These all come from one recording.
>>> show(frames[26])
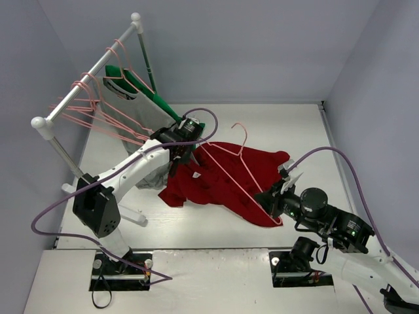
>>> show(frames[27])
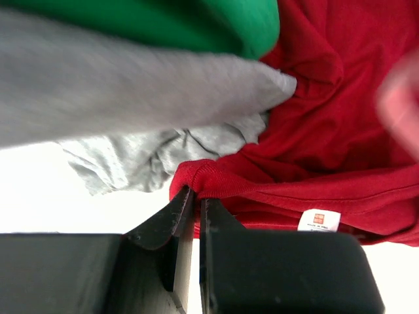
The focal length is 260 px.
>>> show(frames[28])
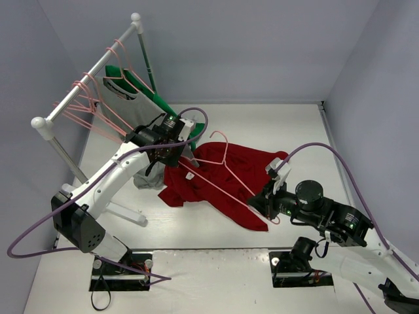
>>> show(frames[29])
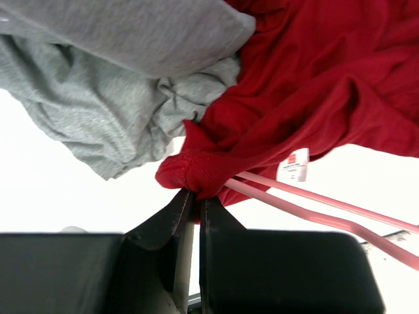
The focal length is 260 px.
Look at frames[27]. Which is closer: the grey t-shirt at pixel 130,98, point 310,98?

The grey t-shirt at pixel 130,98

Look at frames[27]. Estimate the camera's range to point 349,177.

0.208 meters

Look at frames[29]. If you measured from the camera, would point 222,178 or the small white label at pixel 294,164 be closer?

Point 222,178

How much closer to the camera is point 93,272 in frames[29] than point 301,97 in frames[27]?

0.185 meters

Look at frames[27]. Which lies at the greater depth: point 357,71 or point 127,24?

Point 357,71

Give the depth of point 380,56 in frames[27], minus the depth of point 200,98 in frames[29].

-0.070 meters

